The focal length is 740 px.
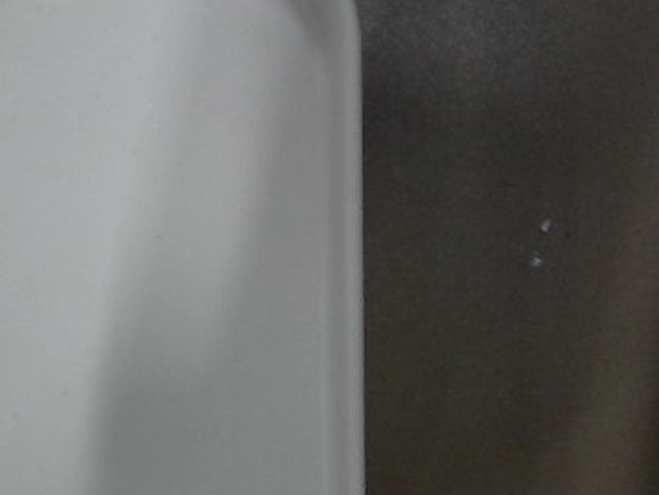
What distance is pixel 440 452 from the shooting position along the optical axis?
0.572 feet

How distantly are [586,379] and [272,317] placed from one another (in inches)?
2.97

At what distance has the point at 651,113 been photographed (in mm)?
180

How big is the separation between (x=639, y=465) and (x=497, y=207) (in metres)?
0.068

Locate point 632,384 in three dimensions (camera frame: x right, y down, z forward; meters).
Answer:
(0.071, 0.032, 0.175)

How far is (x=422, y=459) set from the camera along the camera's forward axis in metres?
0.174

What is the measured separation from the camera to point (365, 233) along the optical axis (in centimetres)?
17.8

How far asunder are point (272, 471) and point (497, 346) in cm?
6.1

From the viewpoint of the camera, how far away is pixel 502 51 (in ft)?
0.596

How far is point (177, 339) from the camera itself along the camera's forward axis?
7.00 inches

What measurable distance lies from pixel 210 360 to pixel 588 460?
0.092 metres

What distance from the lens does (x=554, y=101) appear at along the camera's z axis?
18.1 centimetres

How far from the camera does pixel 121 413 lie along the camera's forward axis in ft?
0.576

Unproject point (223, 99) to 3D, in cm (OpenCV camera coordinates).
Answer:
(-2.6, -3.7, 18.3)

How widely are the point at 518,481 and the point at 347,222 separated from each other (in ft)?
0.240

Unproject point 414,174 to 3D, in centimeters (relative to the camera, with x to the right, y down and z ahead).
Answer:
(2.0, -1.8, 18.0)

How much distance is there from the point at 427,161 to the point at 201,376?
2.97 inches

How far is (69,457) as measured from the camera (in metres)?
0.174
